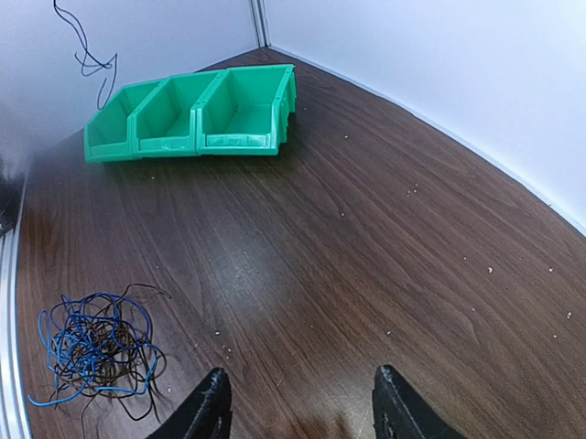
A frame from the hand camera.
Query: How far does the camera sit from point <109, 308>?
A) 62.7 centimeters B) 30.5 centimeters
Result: B) 30.5 centimeters
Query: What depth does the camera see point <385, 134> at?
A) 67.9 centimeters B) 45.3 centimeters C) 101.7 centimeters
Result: B) 45.3 centimeters
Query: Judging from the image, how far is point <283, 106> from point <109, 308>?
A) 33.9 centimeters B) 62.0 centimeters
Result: A) 33.9 centimeters
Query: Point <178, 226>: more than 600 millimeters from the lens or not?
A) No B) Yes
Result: A) No
